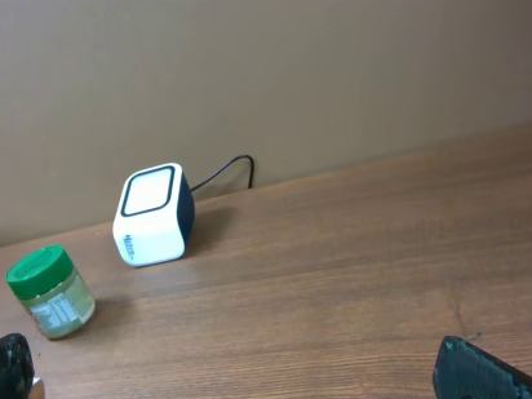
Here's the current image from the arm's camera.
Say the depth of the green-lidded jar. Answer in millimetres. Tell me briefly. From the lens, the green-lidded jar is about 428 millimeters away.
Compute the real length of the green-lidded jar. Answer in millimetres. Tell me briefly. The longest visible dimension of the green-lidded jar is 96 millimeters.
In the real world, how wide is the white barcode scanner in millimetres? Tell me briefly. The width of the white barcode scanner is 107 millimeters.
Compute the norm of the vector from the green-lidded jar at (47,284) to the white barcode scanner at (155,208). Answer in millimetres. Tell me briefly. Straight-line distance, the green-lidded jar at (47,284) to the white barcode scanner at (155,208): 154 millimeters.
